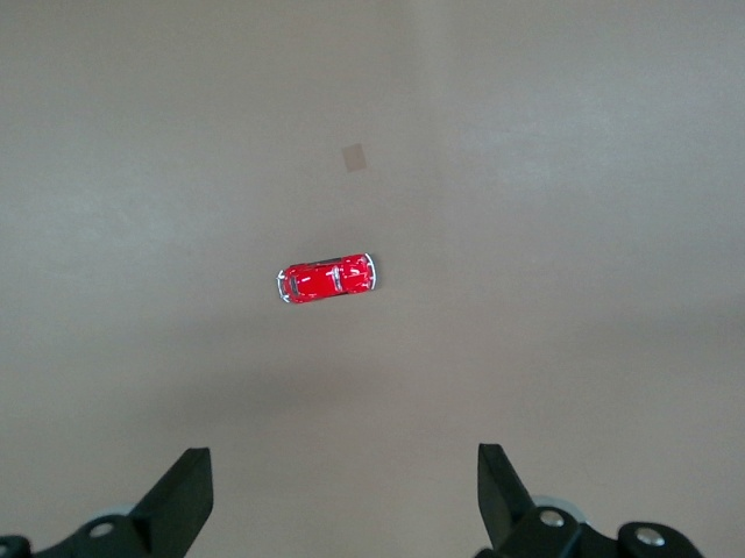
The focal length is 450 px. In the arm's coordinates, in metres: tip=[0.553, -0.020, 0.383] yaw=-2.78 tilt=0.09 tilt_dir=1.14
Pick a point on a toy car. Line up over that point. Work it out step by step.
Toy car: pixel (350, 273)
Where the gripper would land: (388, 287)
Gap right in the image ≈ -0.042 m
Gap up in the image ≈ 0.020 m
Image right, in the arm's axes = (cos(yaw), sin(yaw)) = (cos(-2.78), sin(-2.78)) = (-0.935, -0.354)
Image up, in the arm's axes = (-sin(yaw), cos(yaw)) = (0.354, -0.935)
Move = gap right × image right + gap up × image up = -0.042 × (-0.935, -0.354) + 0.020 × (0.354, -0.935) = (0.046, -0.004) m
Target = tip + move = (0.553, -0.020) + (0.046, -0.004) = (0.599, -0.024) m
Length of the move = √(0.046² + (-0.004)²) = 0.046 m
Lined up already (within 0.02 m)? 0.046 ≥ 0.02, so no
